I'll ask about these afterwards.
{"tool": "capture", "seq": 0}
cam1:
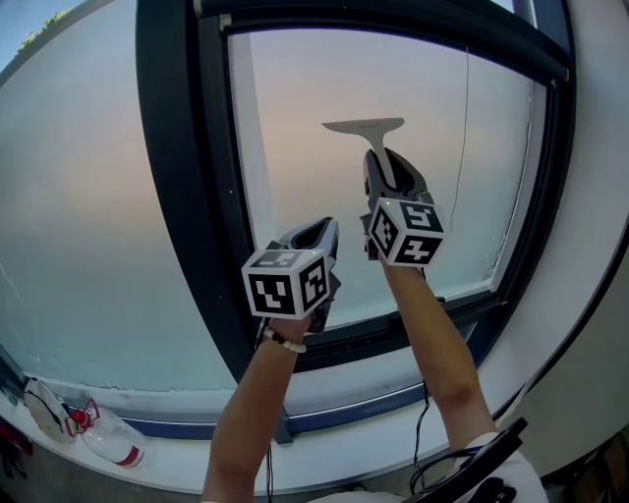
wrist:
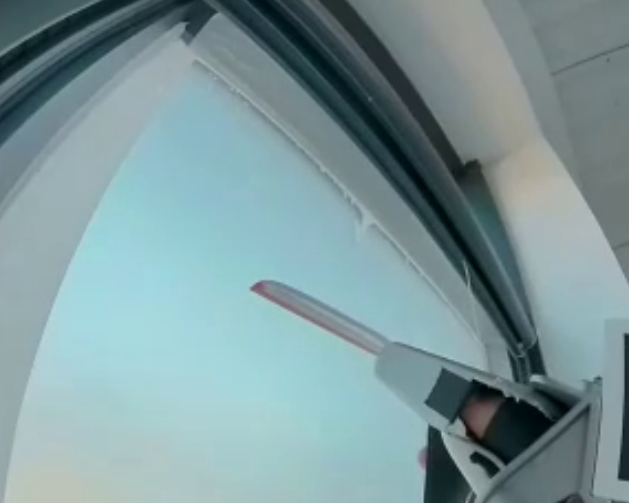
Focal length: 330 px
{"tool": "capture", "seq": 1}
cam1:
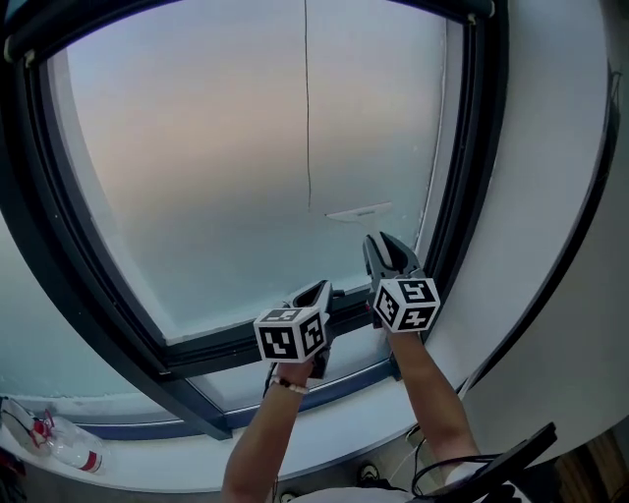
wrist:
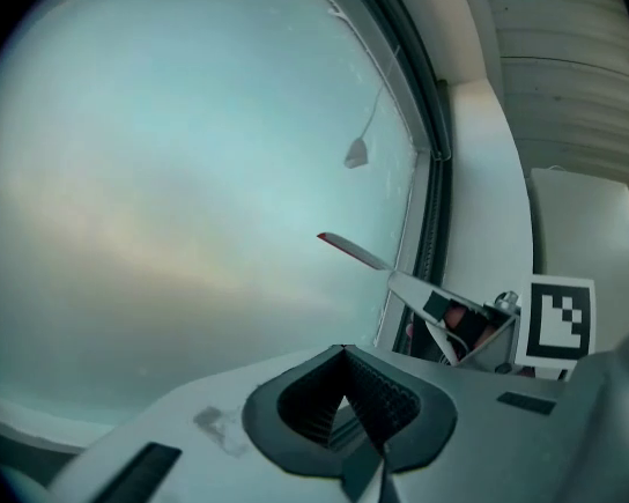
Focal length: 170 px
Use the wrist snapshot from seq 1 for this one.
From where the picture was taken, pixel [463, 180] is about 44.4 cm away.
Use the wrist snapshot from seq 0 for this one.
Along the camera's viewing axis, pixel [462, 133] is 109.5 cm out.
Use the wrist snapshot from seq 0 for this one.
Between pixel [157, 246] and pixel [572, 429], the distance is 22.0 cm.
